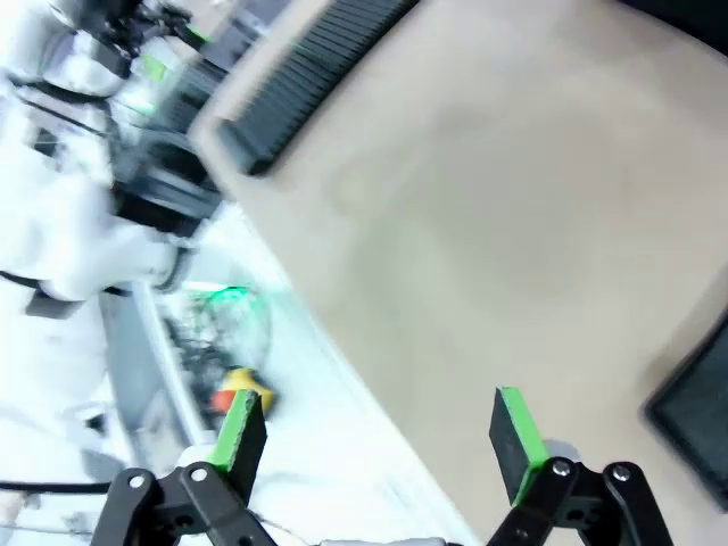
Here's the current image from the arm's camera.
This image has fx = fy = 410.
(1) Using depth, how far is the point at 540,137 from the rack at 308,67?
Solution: 0.410 metres.
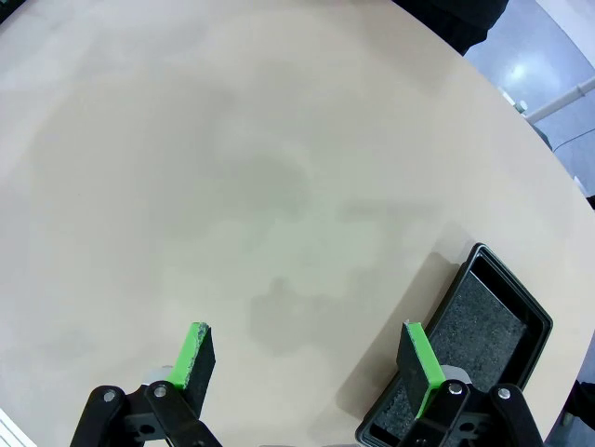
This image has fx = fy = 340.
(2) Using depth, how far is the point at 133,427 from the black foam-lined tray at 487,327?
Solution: 0.295 metres.
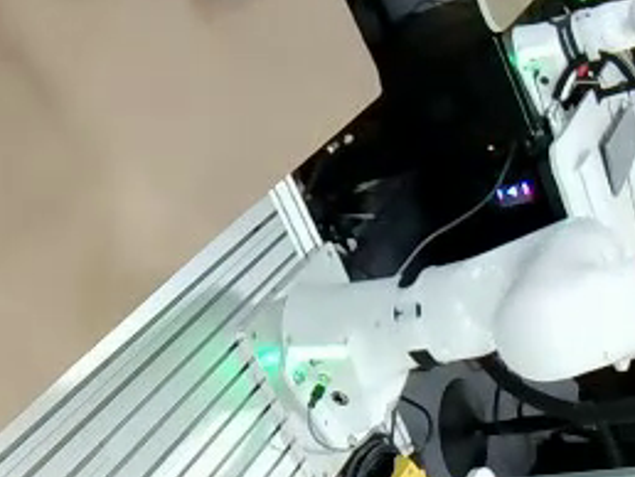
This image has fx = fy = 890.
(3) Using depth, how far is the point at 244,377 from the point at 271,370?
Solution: 0.035 metres.
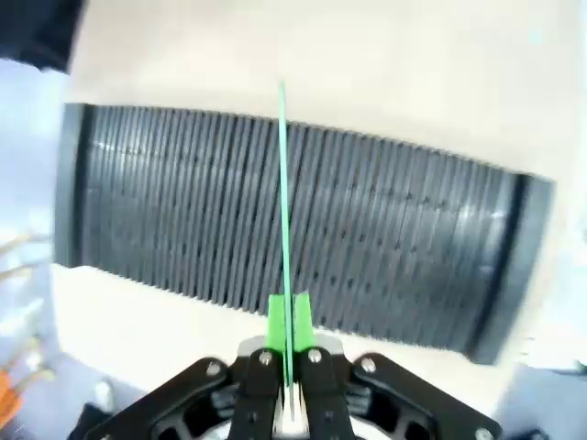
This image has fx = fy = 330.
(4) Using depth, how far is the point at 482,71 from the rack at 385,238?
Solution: 0.188 metres.
